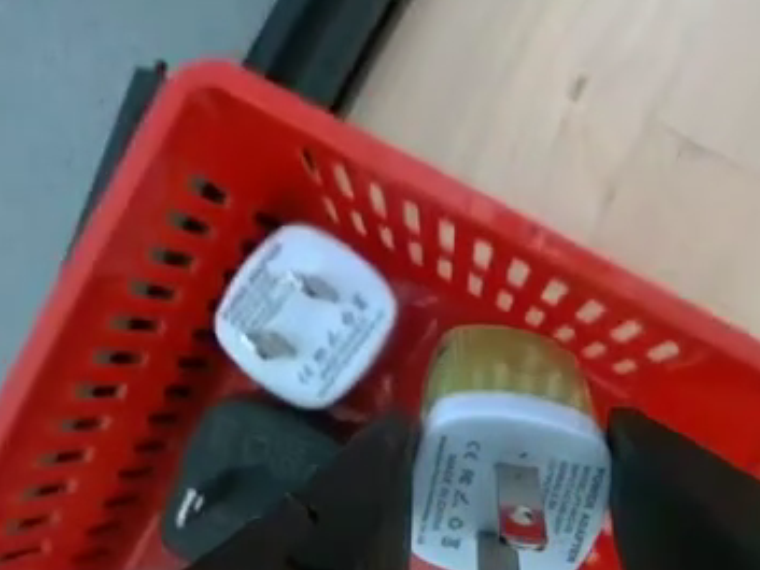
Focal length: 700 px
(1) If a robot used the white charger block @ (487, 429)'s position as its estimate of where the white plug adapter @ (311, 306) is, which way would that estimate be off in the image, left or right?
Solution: right
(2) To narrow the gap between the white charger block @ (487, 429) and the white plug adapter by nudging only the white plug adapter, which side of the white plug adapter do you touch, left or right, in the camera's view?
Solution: left
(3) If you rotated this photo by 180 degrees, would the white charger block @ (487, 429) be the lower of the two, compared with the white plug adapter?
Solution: no
